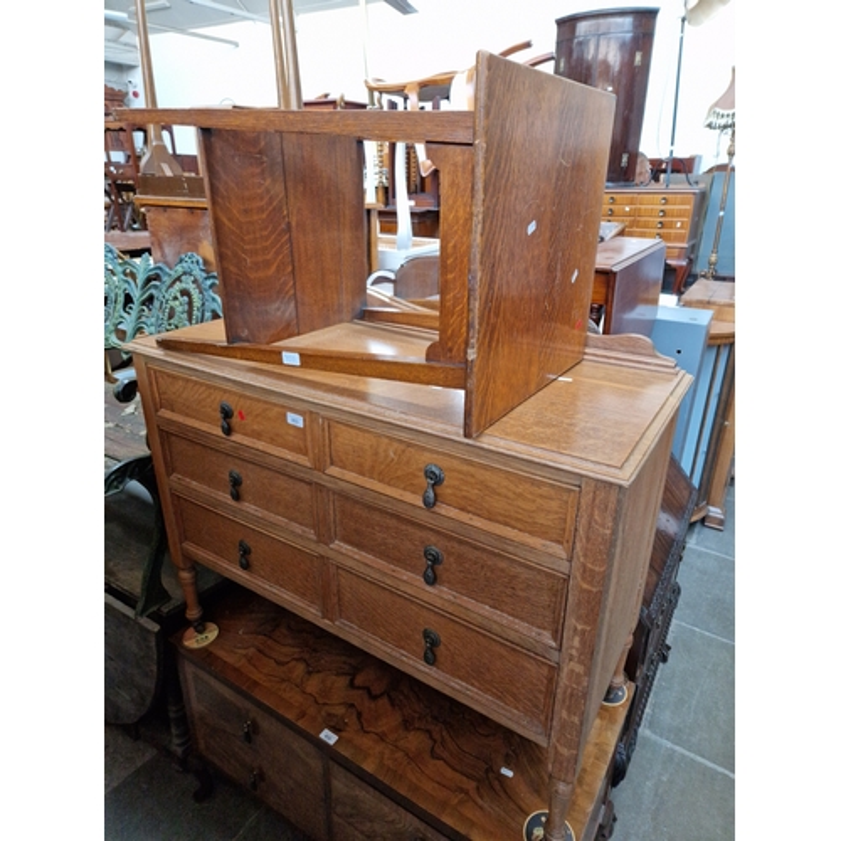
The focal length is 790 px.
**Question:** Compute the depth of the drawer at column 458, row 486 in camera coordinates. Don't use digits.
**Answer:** one hundred forty-three centimetres

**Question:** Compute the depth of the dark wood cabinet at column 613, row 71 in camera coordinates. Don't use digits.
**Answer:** three hundred eighty-two centimetres

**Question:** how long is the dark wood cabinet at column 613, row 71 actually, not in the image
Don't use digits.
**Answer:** eighty-three centimetres

